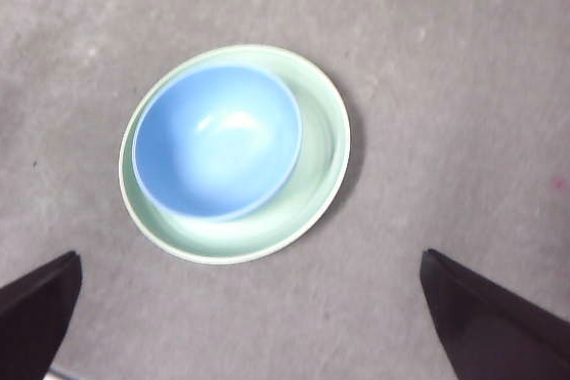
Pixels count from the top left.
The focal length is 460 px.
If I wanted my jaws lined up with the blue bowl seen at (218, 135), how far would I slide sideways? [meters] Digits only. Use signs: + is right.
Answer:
-0.030
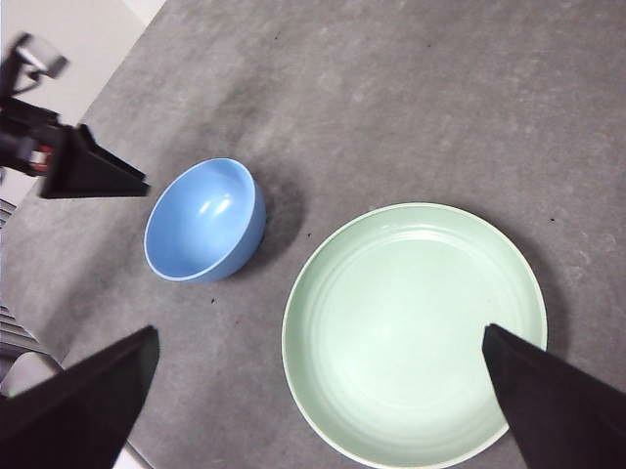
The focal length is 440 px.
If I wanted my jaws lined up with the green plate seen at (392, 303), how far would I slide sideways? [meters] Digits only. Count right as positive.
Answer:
0.058
